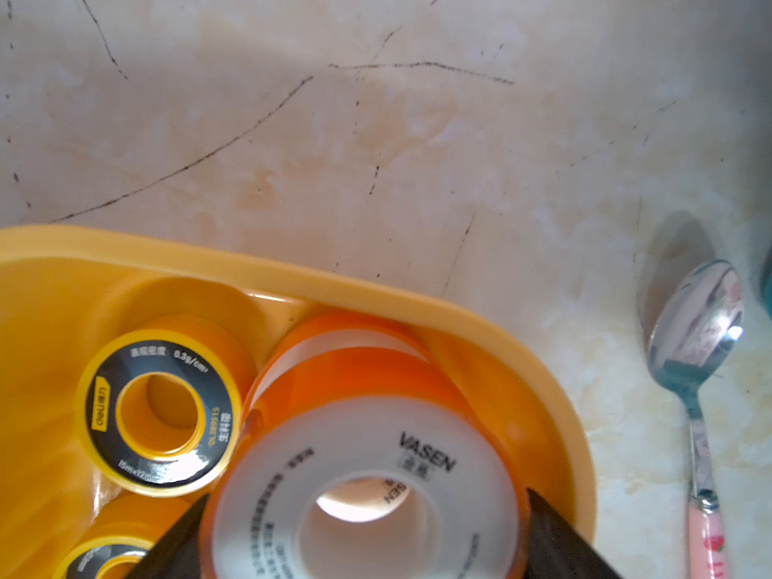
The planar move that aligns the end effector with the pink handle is 145 millimetres to the right and 77 millimetres down.
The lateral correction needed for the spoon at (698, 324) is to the right.
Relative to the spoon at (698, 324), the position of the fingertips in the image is lower.
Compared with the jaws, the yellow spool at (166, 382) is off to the left.
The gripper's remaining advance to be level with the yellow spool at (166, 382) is 44 millimetres.
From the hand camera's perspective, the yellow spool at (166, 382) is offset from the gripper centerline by 4 millimetres up.
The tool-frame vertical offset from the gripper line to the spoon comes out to 21 millimetres up.
